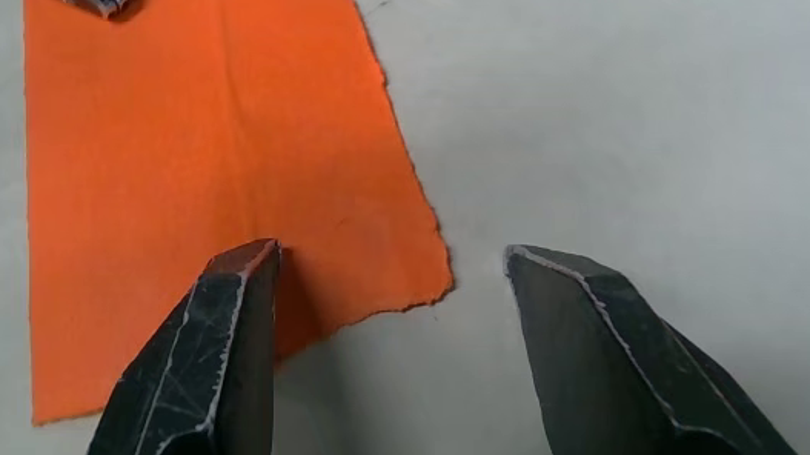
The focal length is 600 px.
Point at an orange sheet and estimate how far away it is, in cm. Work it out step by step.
Location: (206, 123)
Endpoints: (28, 169), (380, 70)
Span in the image = √((380 - 28)² + (169 - 70)²) = 366 px
Physical span ≈ 7.2 cm
Depth = focal length × physical span / span in the image = 600 × 7.2 / 366 = 11.8 cm
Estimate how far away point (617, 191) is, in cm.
11.2
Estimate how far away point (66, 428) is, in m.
0.096
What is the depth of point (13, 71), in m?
0.126
